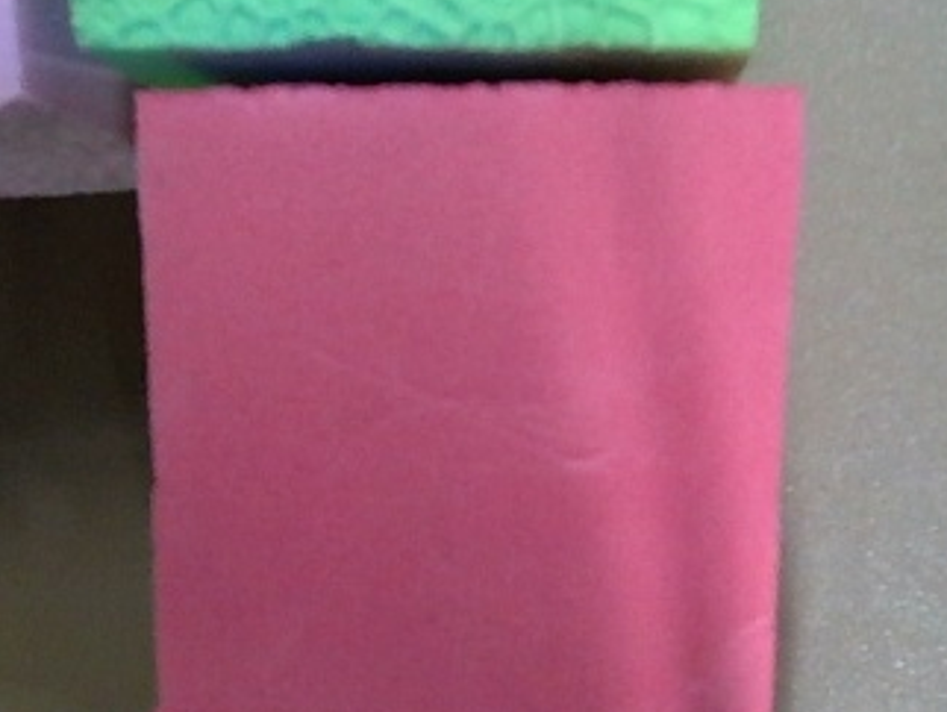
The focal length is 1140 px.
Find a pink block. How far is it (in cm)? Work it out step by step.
Position in the image: (472, 325)
Edges: (155, 408), (781, 419)
Apparent span = √((781 - 155)² + (419 - 408)²) = 626 px
True span ≈ 5.7 cm
Distance from the camera = focal length × true span / apparent span = 1140 × 5.7 / 626 = 10.4 cm
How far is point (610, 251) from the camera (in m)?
0.099
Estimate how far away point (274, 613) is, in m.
0.108
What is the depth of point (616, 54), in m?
0.097
